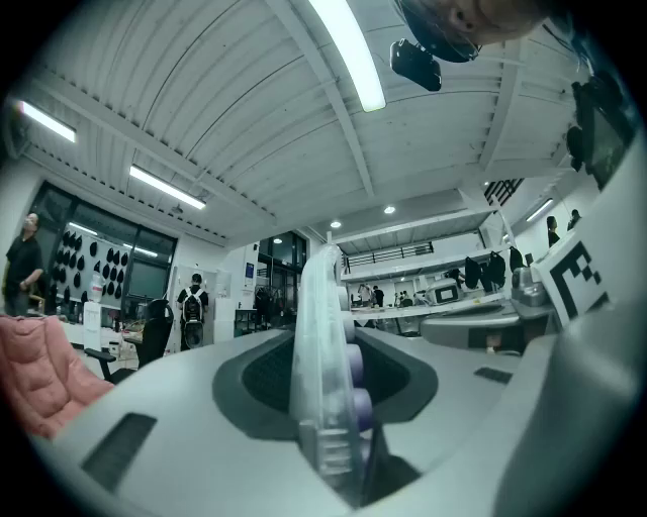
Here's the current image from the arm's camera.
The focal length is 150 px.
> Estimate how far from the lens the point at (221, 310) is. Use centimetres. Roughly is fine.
Somewhere near 290 centimetres.
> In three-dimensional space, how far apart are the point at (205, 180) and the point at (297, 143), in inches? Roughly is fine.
Best guess: 53 inches.
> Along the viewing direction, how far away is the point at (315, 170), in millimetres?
Its depth is about 1919 millimetres.
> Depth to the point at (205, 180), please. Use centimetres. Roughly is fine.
165 centimetres.
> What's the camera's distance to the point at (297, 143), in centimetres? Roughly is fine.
Roughly 152 centimetres from the viewpoint.
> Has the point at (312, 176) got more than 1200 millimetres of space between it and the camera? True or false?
true
